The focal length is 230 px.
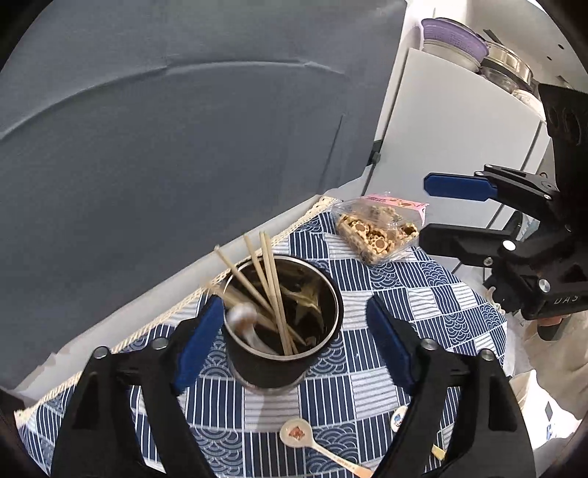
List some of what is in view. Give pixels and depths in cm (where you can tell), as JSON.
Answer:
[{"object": "snack bag", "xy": [379, 230], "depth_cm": 45.0}, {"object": "metal cup", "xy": [285, 324]}, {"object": "blurred spoon", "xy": [244, 320], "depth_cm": 16.9}, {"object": "bench", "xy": [386, 375]}]

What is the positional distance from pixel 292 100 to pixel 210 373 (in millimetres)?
412

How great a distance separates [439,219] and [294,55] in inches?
26.55

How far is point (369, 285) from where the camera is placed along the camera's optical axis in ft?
1.31

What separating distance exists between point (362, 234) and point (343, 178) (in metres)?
0.23

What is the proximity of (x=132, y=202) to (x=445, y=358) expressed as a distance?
11.85 inches

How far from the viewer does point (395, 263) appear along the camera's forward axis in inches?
17.69

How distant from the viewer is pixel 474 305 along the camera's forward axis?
39.1 cm

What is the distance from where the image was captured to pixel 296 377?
221 millimetres

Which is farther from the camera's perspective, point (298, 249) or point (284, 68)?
point (298, 249)

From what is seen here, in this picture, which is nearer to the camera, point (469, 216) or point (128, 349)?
point (128, 349)

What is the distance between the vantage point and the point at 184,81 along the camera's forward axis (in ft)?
0.57

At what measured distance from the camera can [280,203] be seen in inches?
18.35

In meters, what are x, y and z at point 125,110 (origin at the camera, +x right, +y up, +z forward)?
(-0.163, 0.124, 0.146)

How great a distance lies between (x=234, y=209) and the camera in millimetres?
366

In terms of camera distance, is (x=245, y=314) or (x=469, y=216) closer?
(x=245, y=314)

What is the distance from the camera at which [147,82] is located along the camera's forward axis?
14.5 cm

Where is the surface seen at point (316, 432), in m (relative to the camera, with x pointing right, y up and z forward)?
(0.029, -0.249, 0.211)
